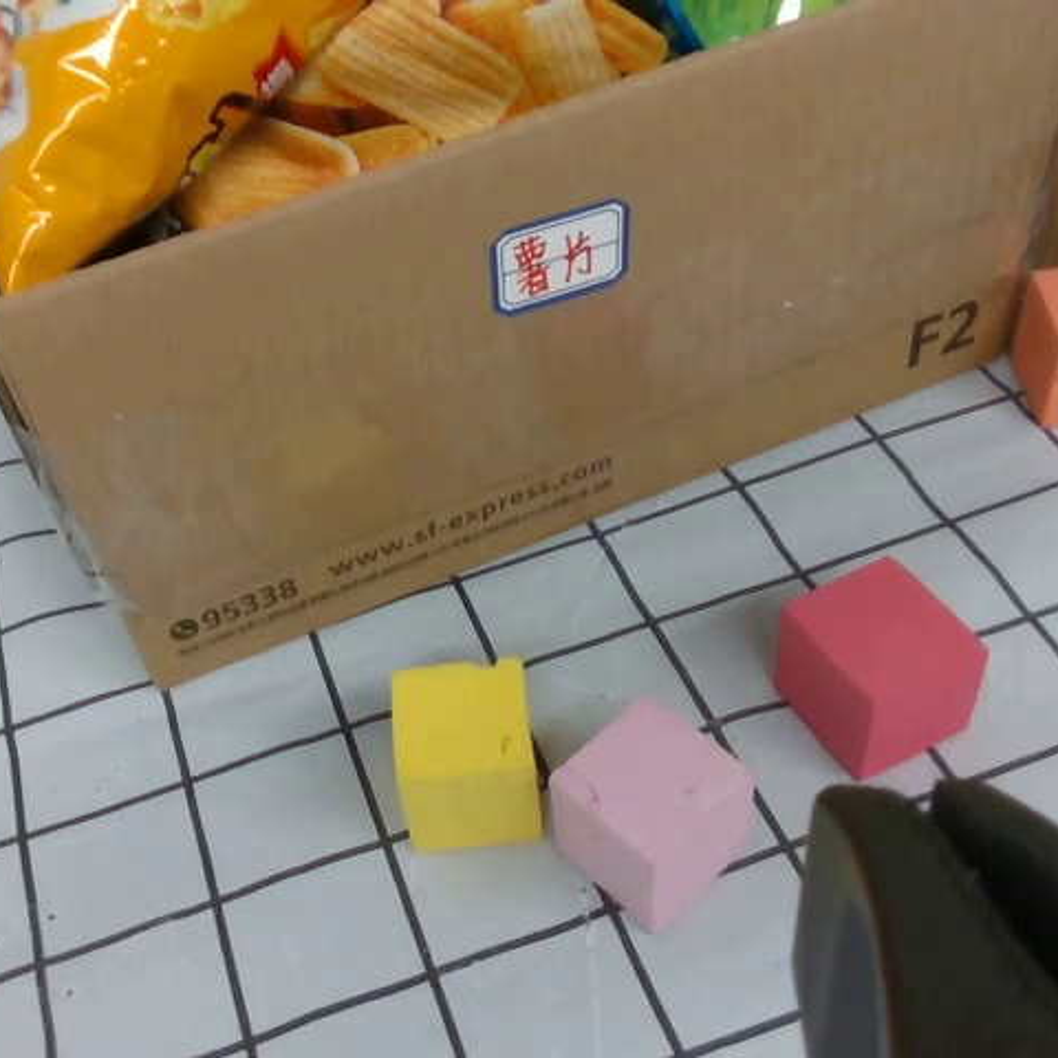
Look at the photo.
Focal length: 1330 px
- If the image were flipped so that left becomes right, which side of the yellow cube at column 463, row 750 would the orange block at column 1056, row 340 be on, right or left?
= left
- In a left-right mirrored copy of the photo, which side of the pink cube at column 649, row 803 is the yellow cube at column 463, row 750 on, left or right?
= right
- To carry the pink cube at column 649, row 803 over to the orange block at column 1056, row 340, should the arm head toward the right side of the frame?
= yes
- Suppose a robot must pull the yellow-orange bag at column 80, row 109, not push it, so it lines up with the image centre. Which side of the yellow-orange bag at column 80, row 109 should the gripper hold, left or right?
= right
